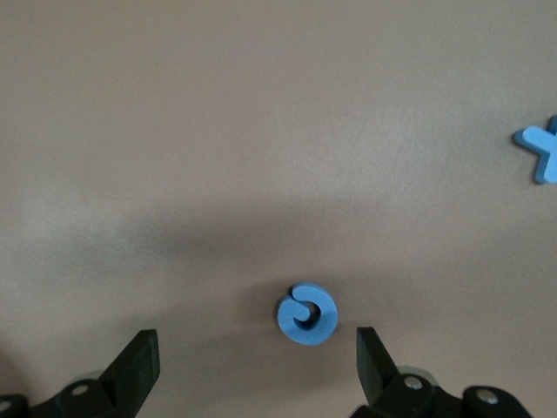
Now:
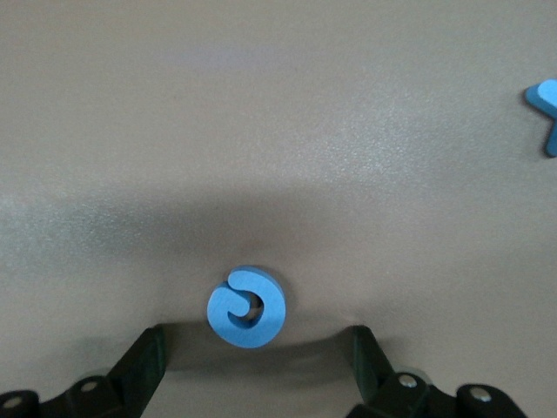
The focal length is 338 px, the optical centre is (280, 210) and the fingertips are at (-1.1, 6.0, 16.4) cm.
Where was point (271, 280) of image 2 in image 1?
[325, 292]
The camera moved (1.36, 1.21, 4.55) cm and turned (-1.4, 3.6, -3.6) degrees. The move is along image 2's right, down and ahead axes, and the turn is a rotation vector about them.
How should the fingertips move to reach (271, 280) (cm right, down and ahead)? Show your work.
Same point in image 1: (325, 292)
Lens distortion: small
Corrected for the turn = (325, 292) rotated by (1.4, -3.6, 3.6) degrees = (298, 285)
Shift in x = 298 − 271 = 27 px
Pixels from centre = 298 − 280 = 18 px
Depth = (focal length × move right − pixels from centre × move ahead) ÷ shift = (338 × 1.36 − 18 × 4.55) ÷ 27 = (459.68 − 81.9) ÷ 27 = 377.78 ÷ 27 = 14.0 cm
Right of the camera = (x − centre x) × depth ÷ focal length = (271 − 280) × 14.0 ÷ 338 = -0.4 cm
Down from the camera = (y − centre y) × depth ÷ focal length = (280 − 210) × 14.0 ÷ 338 = 2.9 cm
From the fingertips = (right, down, depth) − fingertips = (-0.4, 2.9, 14.0) − (-1.1, 6.0, 16.4) = (0.7, -3.1, -2.4) cm
Is that point where the fingertips would close? no
